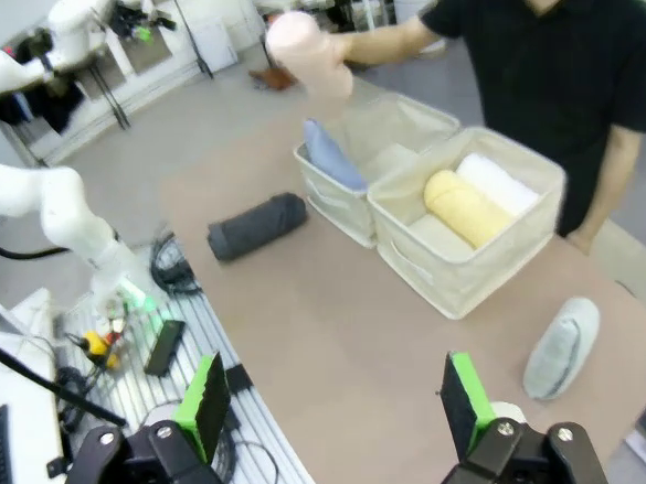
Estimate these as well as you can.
Input: Please estimate how far the point at x=178, y=20 lies from the point at x=453, y=243. Measure in centimeters.
Output: 405.7 centimetres
Input: Identify whichever of the point at x=287, y=139 and the point at x=453, y=243 lies farther from the camera.
Output: The point at x=287, y=139, by depth.
Input: Estimate the distance from the camera to the point at x=420, y=438. Measure in centimeters.
Output: Depth: 51.1 centimetres.
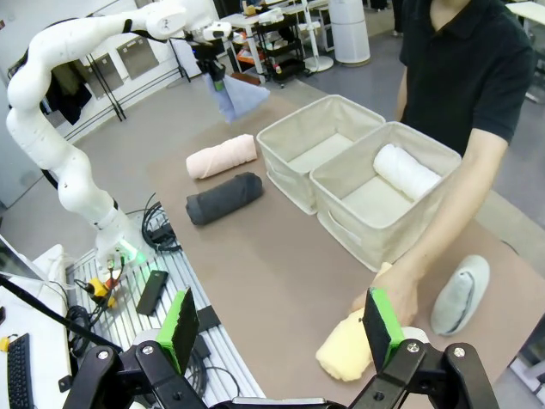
Input: Please estimate how far the point at x=234, y=112 lies from the point at x=175, y=66. Measure in centimeters.
Output: 363.0 centimetres
Input: Identify whichever of the point at x=232, y=85 and the point at x=469, y=234 lies farther from the camera.
Output: The point at x=232, y=85, by depth.
Input: Estimate the distance from the camera to the point at x=175, y=66. Measure in centimeters.
Output: Depth: 397.7 centimetres.
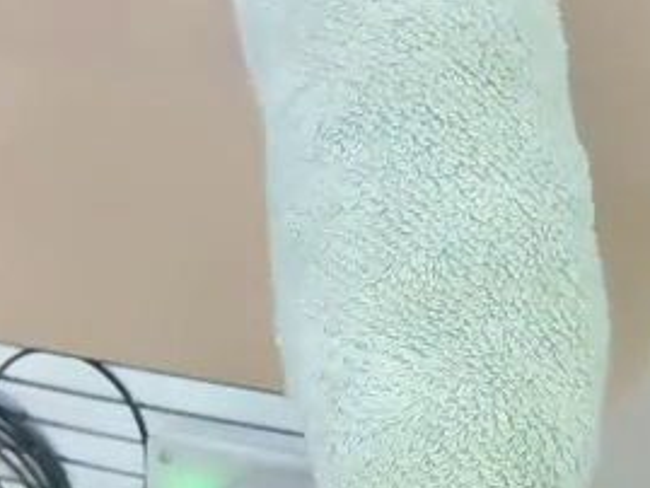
Input: Please estimate how far the point at x=296, y=240 lies from the point at x=22, y=102. Measure in centimeters.
Output: 35.5 centimetres
Input: Identify whichever of the point at x=196, y=206 and the point at x=296, y=240 lies farther from the camera.
Output: The point at x=196, y=206, by depth.
Input: Estimate the distance from the camera to the point at x=13, y=414. Measure in centimeters.
Output: Depth: 65.6 centimetres.
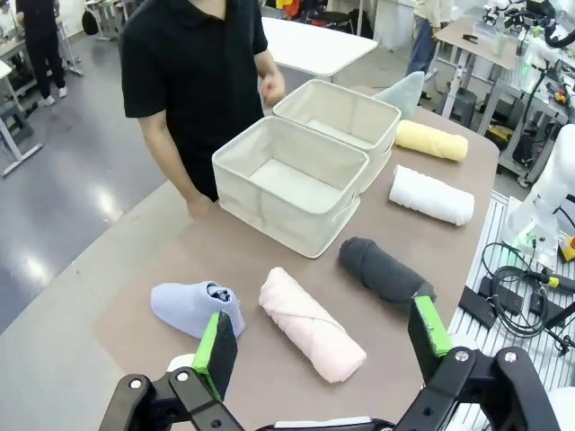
Input: Please estimate how far the point at x=269, y=366 lies from the point at x=166, y=296. Measure in centimeters.
Output: 22.0 centimetres
Input: Identify whichever of the point at x=209, y=409 and the point at x=456, y=330 lies farther from the camera.
Output: The point at x=456, y=330, by depth.
Input: Estimate the distance from the camera to the point at x=416, y=82. Measure in centimeters.
Output: Depth: 84.9 centimetres.
